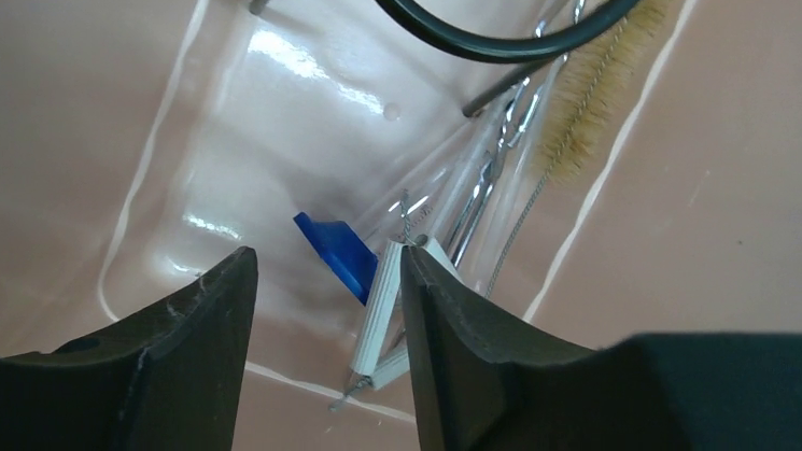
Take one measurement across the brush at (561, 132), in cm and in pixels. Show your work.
Actual size: about 2.5 cm
Edge pixels: (543, 123), (595, 150)
Size in pixels = sqrt((595 - 543)^2 + (150 - 123)^2) = 59 px
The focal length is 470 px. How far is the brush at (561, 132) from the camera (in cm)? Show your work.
Depth = focal length * actual size / size in pixels = 470 * 2.5 / 59 = 19.9 cm
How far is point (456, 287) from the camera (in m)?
0.11
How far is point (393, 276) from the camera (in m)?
0.17
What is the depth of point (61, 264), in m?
0.15
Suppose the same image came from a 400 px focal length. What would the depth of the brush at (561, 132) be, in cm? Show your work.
Depth = focal length * actual size / size in pixels = 400 * 2.5 / 59 = 16.9 cm
